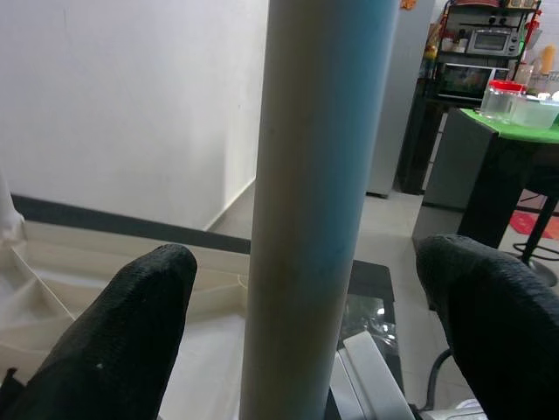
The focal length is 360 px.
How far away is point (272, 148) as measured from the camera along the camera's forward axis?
3.14 inches

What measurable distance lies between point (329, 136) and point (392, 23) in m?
0.026

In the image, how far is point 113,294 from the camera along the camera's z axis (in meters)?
0.072

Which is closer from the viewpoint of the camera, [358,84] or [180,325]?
[358,84]

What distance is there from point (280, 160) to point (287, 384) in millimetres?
61

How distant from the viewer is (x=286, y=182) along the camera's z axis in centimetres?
7.9

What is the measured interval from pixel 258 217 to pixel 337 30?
0.043 m

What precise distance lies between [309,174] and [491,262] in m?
0.044

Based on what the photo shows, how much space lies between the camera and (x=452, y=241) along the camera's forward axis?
90 mm

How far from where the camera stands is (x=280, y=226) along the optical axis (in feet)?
0.265

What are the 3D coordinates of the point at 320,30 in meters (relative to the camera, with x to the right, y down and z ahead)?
(0.008, -0.035, 0.067)

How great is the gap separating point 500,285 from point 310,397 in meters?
0.061

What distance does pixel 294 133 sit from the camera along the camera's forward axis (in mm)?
75

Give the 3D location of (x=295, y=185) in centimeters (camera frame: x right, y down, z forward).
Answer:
(0.3, -0.5, 7.8)

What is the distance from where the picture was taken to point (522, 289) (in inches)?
2.64

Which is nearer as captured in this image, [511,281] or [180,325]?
[511,281]

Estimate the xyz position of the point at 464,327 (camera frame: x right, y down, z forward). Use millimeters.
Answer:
(41, 26, 79)

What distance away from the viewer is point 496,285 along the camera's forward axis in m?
0.071

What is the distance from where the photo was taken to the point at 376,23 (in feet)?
0.222

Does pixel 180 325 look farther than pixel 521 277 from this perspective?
Yes

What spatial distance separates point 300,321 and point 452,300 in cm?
3.7
